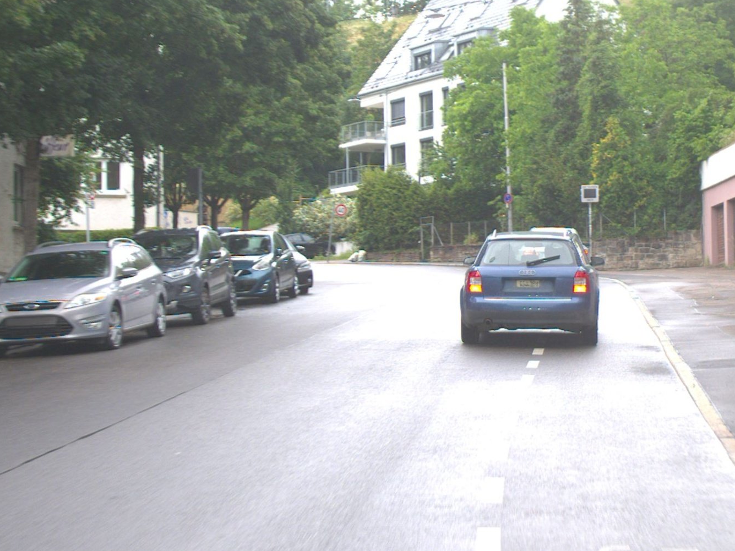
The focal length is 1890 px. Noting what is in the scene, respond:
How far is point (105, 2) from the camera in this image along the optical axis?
2924 centimetres

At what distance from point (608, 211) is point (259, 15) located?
116 feet

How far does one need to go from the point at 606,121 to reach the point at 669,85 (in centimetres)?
546

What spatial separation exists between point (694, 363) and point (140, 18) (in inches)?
499

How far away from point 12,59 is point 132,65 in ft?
17.4

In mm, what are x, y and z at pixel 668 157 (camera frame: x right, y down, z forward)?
(11376, -4424, 71240)

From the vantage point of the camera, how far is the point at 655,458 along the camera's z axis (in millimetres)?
12688

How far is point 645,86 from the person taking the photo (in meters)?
75.7

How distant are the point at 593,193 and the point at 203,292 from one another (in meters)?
40.2

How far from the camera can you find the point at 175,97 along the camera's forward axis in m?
38.8

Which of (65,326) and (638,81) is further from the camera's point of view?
(638,81)

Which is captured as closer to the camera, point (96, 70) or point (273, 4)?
point (96, 70)

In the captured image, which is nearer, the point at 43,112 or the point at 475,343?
the point at 475,343

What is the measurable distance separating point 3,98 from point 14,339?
5270 millimetres

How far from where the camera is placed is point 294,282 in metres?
39.4

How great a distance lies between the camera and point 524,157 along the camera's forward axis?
3083 inches

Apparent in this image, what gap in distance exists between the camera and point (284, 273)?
127 feet

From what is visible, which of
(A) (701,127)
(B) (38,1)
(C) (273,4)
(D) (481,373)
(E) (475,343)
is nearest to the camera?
(D) (481,373)

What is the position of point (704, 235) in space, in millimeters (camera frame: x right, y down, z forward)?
(12381, -1460, 69169)

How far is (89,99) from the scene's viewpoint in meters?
31.9

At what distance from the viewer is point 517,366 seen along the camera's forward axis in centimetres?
2034

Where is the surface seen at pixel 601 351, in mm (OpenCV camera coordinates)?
(2837, 914, 22866)

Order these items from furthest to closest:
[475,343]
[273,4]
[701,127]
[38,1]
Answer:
[701,127] → [273,4] → [38,1] → [475,343]
